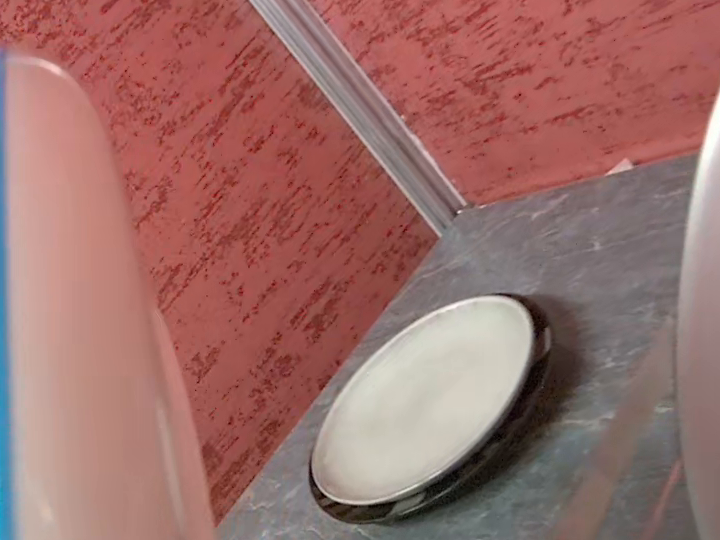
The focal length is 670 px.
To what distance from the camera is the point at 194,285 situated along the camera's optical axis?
0.750 metres

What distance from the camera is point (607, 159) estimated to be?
0.749 meters

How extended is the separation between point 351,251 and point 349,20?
24.3 cm

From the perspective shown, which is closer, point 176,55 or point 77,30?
point 77,30

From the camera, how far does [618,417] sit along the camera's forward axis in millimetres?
464

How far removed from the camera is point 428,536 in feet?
1.589

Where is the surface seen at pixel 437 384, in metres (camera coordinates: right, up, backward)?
(0.055, -0.088, -0.570)

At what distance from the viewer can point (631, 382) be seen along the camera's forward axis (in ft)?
1.585

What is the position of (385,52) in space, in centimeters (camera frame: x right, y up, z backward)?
(1.5, 22.0, -80.7)

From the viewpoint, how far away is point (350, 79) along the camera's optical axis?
849 mm

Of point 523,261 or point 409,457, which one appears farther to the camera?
point 523,261

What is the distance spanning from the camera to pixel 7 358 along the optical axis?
0.203 feet

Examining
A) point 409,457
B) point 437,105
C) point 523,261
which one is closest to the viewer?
point 409,457

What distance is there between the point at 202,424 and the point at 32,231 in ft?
2.319

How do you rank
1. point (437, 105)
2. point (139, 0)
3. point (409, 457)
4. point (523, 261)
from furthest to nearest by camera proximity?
point (437, 105), point (139, 0), point (523, 261), point (409, 457)

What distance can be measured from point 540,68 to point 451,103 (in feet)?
0.390

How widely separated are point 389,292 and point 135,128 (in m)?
0.365

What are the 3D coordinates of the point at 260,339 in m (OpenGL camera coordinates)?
(-0.120, -0.077, -0.788)

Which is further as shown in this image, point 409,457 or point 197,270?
point 197,270

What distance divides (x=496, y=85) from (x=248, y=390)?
1.286 ft

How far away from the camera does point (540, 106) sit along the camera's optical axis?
29.27 inches

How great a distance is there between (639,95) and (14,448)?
68.7 cm

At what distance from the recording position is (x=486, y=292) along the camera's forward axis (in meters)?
0.694
